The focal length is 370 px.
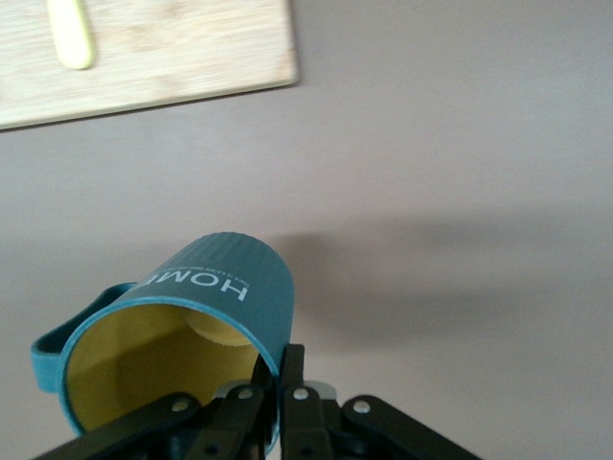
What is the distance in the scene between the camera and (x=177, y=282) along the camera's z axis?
0.450 ft

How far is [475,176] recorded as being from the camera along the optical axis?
0.297 m

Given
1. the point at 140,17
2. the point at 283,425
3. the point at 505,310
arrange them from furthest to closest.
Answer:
the point at 505,310
the point at 140,17
the point at 283,425

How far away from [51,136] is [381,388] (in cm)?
36.0

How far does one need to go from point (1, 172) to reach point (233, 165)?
8.02 inches

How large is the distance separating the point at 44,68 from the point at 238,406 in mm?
315

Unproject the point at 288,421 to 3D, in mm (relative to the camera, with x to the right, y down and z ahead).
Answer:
(-6, 53, 102)

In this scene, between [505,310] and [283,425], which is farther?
[505,310]

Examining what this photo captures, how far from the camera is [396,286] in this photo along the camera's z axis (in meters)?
0.315

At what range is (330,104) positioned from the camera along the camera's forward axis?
0.294 meters

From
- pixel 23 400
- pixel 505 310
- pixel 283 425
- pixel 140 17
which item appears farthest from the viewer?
pixel 23 400

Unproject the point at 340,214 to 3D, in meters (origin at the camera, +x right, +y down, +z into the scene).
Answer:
(0.026, -0.014, 0.308)

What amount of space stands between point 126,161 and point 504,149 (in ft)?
1.014

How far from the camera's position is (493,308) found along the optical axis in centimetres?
31.4

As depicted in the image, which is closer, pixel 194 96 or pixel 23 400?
pixel 194 96

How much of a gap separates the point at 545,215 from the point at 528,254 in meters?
0.035

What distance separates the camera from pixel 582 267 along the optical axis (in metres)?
0.305

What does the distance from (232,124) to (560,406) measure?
0.375 meters

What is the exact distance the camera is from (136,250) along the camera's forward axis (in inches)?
12.70

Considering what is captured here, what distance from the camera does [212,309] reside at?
5.00 inches

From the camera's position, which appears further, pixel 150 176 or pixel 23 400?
pixel 23 400

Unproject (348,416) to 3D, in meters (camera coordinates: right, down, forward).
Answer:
(0.011, 0.053, 0.106)

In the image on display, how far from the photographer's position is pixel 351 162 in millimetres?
301
